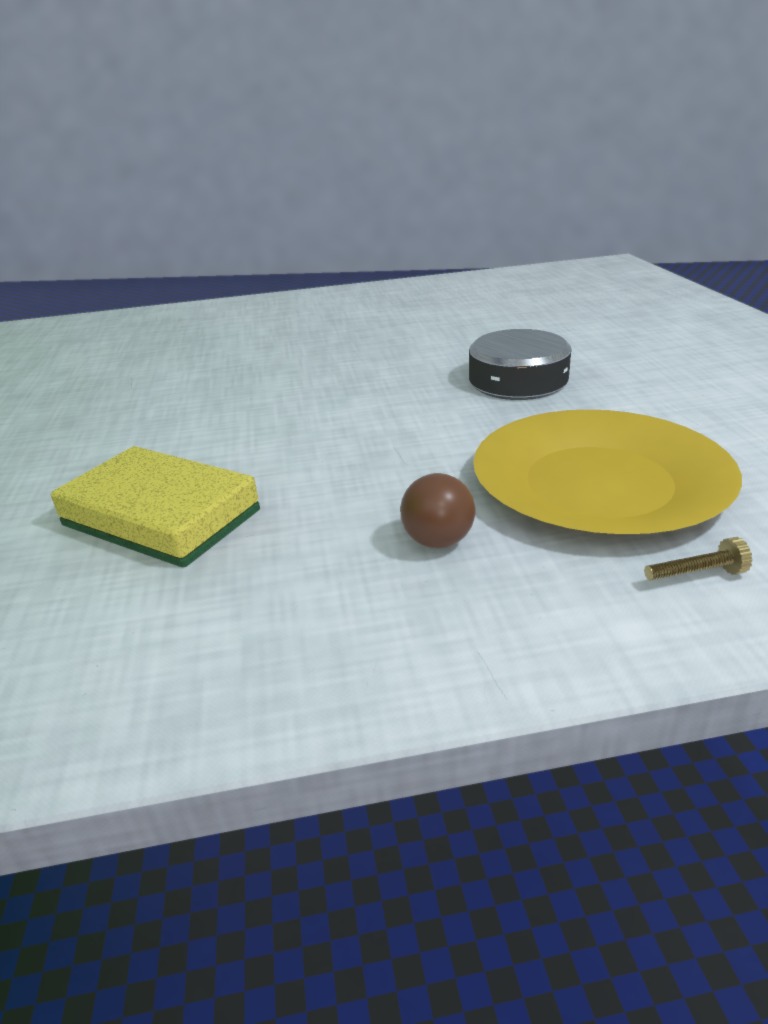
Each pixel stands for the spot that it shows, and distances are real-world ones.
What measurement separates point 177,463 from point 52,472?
0.123m

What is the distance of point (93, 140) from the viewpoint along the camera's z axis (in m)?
3.449

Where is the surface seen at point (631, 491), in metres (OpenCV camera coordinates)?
(0.154, -0.013, 0.426)

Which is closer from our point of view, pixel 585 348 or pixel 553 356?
pixel 553 356

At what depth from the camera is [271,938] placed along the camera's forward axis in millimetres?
813

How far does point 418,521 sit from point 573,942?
2.211 feet

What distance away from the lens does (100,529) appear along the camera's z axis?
1.375 feet

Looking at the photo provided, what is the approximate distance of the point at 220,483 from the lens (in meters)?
0.425

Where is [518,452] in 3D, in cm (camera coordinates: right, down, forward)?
(9.2, -4.1, 46.7)

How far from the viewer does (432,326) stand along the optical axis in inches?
29.22

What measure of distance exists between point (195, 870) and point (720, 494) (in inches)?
32.12

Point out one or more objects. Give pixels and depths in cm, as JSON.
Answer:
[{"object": "ball", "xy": [437, 510], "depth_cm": 36.8}, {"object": "sponge", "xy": [157, 504], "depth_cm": 40.8}]

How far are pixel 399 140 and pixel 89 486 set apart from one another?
3311mm

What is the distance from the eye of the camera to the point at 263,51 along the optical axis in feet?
10.256

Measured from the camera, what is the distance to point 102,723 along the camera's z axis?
0.301 metres

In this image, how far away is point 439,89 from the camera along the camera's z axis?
122.00 inches

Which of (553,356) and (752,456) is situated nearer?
(752,456)

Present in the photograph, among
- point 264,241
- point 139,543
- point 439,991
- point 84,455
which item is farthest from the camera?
point 264,241
